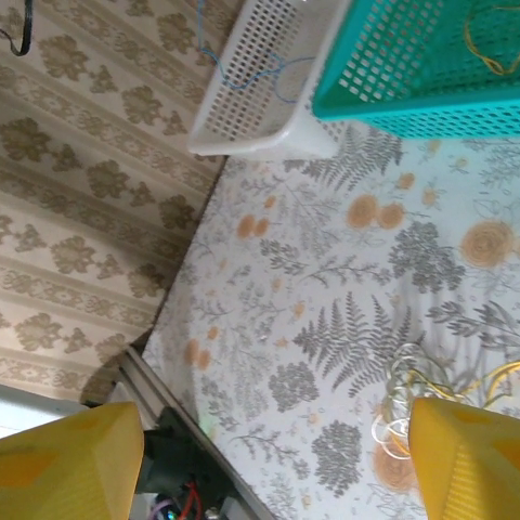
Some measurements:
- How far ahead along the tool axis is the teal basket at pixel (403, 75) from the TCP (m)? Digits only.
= 0.421
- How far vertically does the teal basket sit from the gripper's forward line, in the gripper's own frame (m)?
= 0.060 up
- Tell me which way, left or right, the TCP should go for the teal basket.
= right
